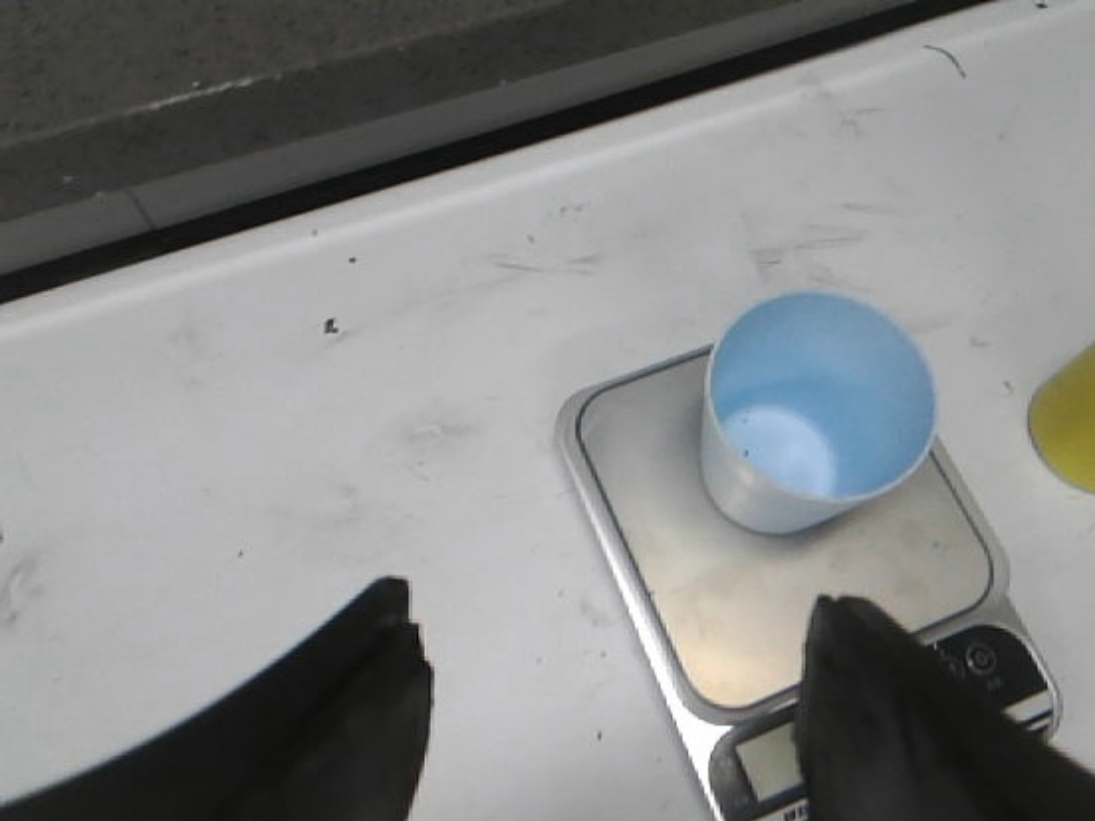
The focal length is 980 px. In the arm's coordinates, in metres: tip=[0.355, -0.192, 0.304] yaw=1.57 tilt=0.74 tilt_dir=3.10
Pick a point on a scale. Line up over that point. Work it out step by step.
Scale: pixel (721, 595)
Where the gripper would land: (577, 792)
Offset right in the image: about 0.050 m
Offset up in the image: about 0.070 m
Image right, in the arm's axes = (cos(yaw), sin(yaw)) = (cos(1.57), sin(1.57)) = (0.001, 1.000)
Image up, in the arm's axes = (-sin(yaw), cos(yaw)) = (-1.000, 0.001)
Move = offset right * image right + offset up * image up = 0.050 * (0.001, 1.000) + 0.070 * (-1.000, 0.001) = (-0.070, 0.050) m
Goal = tip + move = (0.355, -0.192) + (-0.070, 0.050) = (0.285, -0.142) m
Length of the move = sqrt((-0.070)^2 + 0.050^2) = 0.086 m
Lined up already (within 0.02 m)? 0.086 >= 0.02, so no
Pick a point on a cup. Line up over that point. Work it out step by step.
Cup: pixel (818, 421)
Where the gripper would land: (577, 792)
Offset right in the image: about 0.086 m
Offset up in the image: about 0.136 m
Image right, in the arm's axes = (cos(yaw), sin(yaw)) = (cos(1.57), sin(1.57)) = (0.001, 1.000)
Image up, in the arm's axes = (-sin(yaw), cos(yaw)) = (-1.000, 0.001)
Move = offset right * image right + offset up * image up = 0.086 * (0.001, 1.000) + 0.136 * (-1.000, 0.001) = (-0.136, 0.086) m
Goal = tip + move = (0.355, -0.192) + (-0.136, 0.086) = (0.219, -0.106) m
Length of the move = sqrt((-0.136)^2 + 0.086^2) = 0.161 m
Lined up already (within 0.02 m)? 0.161 >= 0.02, so no
